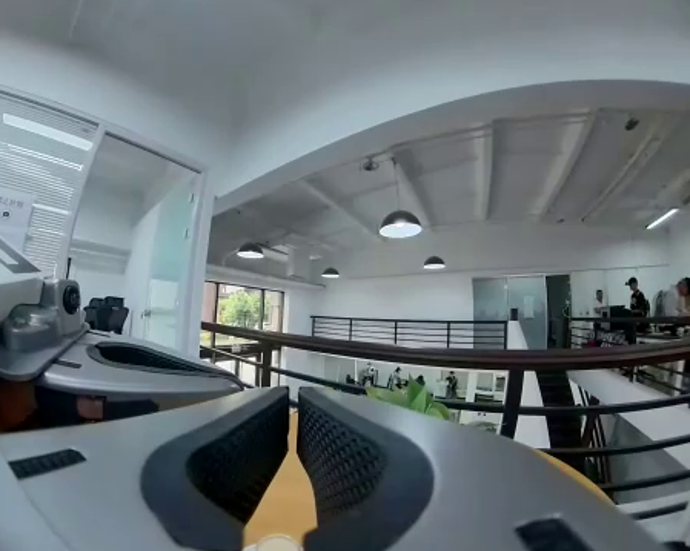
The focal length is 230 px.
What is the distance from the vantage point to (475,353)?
885mm

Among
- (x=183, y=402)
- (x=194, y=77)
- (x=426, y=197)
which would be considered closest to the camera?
(x=183, y=402)

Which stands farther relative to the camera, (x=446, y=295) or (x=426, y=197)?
(x=446, y=295)

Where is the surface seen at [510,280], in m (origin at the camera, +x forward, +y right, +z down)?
(5.573, 4.299, 0.105)

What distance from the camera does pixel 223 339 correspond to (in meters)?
5.05

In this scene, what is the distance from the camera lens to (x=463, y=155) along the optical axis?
12.010 ft

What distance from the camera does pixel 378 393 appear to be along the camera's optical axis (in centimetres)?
32.2

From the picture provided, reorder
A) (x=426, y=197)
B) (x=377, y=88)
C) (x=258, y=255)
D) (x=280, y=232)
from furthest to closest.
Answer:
(x=280, y=232) → (x=426, y=197) → (x=258, y=255) → (x=377, y=88)

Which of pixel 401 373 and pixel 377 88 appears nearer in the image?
pixel 377 88

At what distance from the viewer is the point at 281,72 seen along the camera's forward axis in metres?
1.86

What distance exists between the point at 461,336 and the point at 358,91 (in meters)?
6.24

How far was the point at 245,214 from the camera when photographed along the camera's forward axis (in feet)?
15.98

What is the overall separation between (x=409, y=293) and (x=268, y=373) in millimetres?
5750

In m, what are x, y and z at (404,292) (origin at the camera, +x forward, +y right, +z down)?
(6.667, 1.716, 0.475)

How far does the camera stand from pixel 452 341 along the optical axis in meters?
6.07

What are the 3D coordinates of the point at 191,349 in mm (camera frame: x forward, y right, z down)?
(1557, -1218, 605)

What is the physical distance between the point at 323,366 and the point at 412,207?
4.66 metres

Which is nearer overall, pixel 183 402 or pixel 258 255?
pixel 183 402

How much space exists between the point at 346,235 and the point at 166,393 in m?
6.45

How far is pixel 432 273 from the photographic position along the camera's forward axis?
6.49 metres

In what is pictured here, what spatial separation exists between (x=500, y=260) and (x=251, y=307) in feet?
21.61

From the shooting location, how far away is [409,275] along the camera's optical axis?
21.987ft

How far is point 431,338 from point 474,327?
117.5cm
